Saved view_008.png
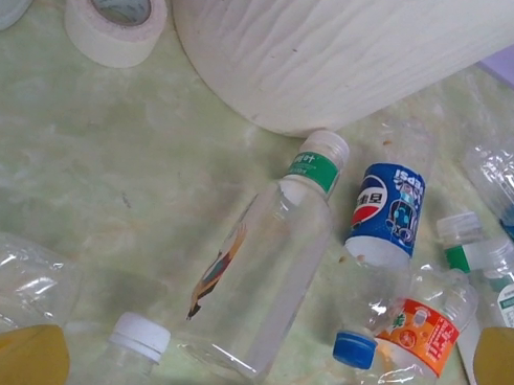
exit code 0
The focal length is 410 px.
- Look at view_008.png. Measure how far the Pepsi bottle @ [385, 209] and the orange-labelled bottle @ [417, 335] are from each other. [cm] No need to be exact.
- 10 cm.
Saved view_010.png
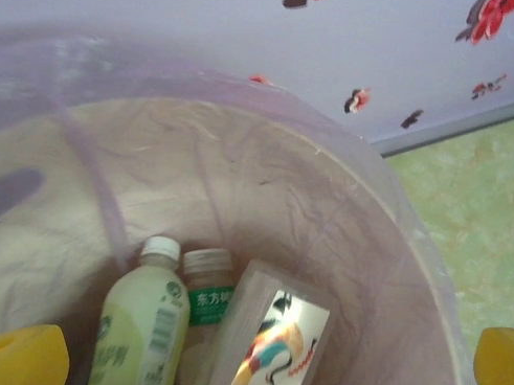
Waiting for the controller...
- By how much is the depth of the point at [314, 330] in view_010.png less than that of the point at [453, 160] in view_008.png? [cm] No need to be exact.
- 25 cm.
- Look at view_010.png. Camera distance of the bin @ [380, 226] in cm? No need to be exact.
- 20 cm.
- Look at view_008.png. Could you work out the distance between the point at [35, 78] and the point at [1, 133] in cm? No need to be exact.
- 5 cm.
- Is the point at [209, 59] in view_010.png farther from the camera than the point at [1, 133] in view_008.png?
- Yes.
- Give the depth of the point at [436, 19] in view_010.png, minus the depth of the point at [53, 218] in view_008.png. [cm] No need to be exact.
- 19 cm.
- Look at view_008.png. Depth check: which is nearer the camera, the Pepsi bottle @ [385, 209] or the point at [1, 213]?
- The point at [1, 213].
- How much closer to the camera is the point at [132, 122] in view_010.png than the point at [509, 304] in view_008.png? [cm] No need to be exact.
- 14 cm.
